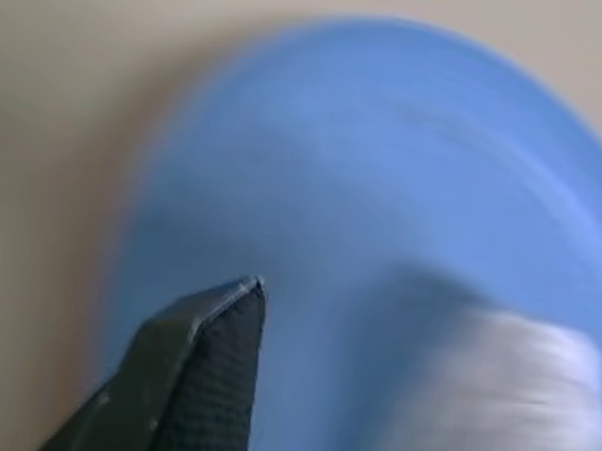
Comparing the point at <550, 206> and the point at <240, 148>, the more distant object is the point at <550, 206>.
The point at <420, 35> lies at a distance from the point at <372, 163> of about 4.8 centimetres.
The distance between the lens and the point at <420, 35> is 21.0 centimetres.
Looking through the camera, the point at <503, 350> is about 18.8 centimetres away.
